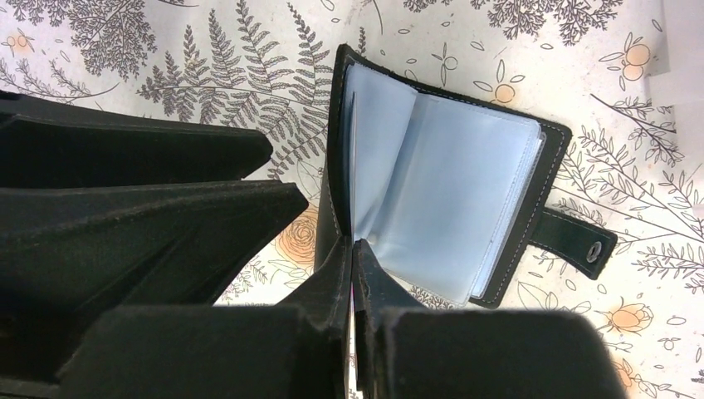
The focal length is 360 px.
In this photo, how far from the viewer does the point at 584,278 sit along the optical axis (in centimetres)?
19.1

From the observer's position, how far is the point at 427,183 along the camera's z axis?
193 millimetres

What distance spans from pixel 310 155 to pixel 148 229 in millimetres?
125

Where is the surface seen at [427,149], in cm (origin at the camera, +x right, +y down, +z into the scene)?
(3.8, -2.9, 19.0)

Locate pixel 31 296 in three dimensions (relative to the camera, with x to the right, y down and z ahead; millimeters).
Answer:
(-76, 22, 83)

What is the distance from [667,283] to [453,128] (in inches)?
5.38

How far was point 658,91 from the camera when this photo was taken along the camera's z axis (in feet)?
0.541

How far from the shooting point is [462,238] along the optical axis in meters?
0.193

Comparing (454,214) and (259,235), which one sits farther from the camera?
(454,214)

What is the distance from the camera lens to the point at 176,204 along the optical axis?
0.092 meters

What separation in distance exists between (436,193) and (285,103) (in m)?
0.099

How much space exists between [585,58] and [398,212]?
0.389ft

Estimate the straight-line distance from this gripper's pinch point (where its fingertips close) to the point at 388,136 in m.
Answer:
0.062

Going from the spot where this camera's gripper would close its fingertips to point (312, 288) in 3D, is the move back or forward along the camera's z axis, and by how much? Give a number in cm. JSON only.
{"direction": "back", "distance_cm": 5.7}

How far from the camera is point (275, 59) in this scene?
0.201 m

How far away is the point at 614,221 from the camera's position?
0.183 m

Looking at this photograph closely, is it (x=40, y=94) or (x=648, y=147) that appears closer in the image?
(x=648, y=147)

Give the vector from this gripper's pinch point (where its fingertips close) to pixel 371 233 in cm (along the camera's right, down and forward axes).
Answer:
(1.0, -0.1, 5.5)

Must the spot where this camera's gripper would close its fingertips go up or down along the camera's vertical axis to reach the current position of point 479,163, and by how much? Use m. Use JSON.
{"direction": "up", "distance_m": 0.039}

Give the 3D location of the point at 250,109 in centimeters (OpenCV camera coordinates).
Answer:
(-6.1, -5.5, 20.9)

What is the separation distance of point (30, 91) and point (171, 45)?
11.2 centimetres

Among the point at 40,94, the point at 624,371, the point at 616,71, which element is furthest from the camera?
the point at 40,94

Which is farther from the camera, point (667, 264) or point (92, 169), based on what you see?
point (667, 264)

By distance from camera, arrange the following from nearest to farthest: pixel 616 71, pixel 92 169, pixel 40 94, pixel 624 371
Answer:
1. pixel 92 169
2. pixel 616 71
3. pixel 624 371
4. pixel 40 94

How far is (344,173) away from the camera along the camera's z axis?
0.142 meters

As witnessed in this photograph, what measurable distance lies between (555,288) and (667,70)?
0.118m

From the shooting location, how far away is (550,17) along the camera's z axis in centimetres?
17.2
